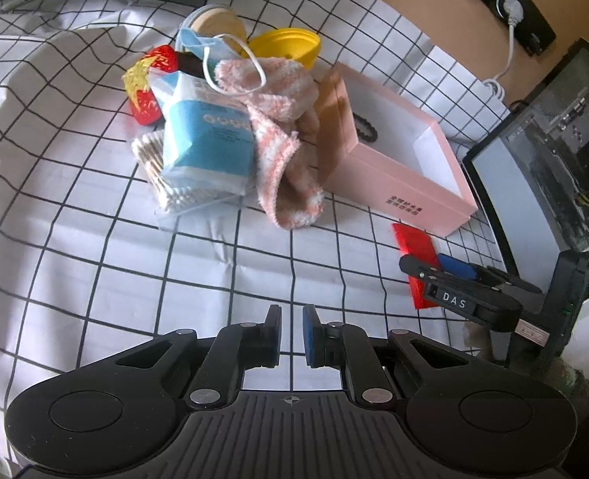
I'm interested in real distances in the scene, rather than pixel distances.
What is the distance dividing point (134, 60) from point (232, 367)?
1.183ft

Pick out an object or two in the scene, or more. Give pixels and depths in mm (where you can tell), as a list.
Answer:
- pink striped sock (278, 138): 210 mm
- power strip (529, 29)
- blue tissue pack (204, 138): 183 mm
- dark glass-sided case (543, 158)
- round beige lid (217, 23): 247 mm
- blue face mask (199, 47): 183 mm

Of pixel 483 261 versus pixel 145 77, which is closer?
pixel 145 77

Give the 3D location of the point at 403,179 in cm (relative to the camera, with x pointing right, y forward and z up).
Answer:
(11.2, 28.2, 6.2)

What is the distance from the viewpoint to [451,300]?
213mm

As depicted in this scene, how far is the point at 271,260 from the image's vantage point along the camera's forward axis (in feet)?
0.761

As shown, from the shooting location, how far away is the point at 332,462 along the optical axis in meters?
0.039

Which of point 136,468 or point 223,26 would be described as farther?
point 223,26

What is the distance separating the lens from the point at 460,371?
62 mm

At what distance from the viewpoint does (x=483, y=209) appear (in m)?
0.467

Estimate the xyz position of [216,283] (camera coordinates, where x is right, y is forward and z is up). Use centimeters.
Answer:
(-5.5, 20.2, -3.1)

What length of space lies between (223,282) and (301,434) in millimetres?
166

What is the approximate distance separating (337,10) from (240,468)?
500 millimetres

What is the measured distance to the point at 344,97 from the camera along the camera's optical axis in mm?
302

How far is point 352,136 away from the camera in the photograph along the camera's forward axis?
0.261m

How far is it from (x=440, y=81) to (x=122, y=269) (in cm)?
54.1

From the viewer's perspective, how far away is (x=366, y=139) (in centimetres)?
39.8
